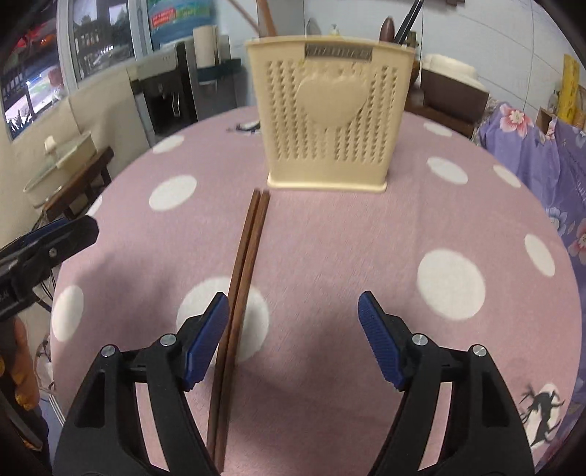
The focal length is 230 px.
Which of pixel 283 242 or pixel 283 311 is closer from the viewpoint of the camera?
pixel 283 311

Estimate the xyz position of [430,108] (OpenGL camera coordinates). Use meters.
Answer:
(0.418, 0.393, -0.514)

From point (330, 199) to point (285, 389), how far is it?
0.177 m

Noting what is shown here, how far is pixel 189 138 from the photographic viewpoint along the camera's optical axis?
1.218 feet

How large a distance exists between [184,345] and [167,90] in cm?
94.9

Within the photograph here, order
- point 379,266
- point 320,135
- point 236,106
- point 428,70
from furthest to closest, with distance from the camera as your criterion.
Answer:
1. point 236,106
2. point 428,70
3. point 320,135
4. point 379,266

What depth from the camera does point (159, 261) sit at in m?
0.181

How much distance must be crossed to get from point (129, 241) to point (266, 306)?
17.5cm

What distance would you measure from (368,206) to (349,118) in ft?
0.291

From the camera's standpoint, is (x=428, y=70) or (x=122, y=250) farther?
(x=428, y=70)

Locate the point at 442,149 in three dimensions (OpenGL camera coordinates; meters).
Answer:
(0.263, 0.154, -0.314)

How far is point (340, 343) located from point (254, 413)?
71 mm

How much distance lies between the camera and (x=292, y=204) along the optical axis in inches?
8.76

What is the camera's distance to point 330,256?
0.178 meters

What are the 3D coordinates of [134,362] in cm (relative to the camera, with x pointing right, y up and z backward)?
(-6.1, -4.8, -6.0)

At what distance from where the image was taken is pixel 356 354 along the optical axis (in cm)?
12.5

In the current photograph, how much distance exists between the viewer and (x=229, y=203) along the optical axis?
22.9cm

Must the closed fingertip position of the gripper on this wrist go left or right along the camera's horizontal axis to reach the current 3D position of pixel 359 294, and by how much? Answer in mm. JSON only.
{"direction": "right", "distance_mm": 46}

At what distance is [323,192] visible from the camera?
233 mm

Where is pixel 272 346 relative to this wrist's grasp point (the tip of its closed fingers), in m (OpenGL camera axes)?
(-0.015, -0.034, -0.003)

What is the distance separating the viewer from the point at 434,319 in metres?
0.134

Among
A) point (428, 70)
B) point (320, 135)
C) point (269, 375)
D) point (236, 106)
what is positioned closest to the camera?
point (269, 375)

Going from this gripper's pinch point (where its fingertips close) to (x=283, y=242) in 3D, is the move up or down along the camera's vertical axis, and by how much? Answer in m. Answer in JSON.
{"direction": "up", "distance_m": 0.032}

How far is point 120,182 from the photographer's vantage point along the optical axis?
0.964ft

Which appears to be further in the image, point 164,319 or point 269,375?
point 164,319

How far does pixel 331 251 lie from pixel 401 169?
0.556 ft

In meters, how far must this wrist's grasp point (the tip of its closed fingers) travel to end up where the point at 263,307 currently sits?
0.034
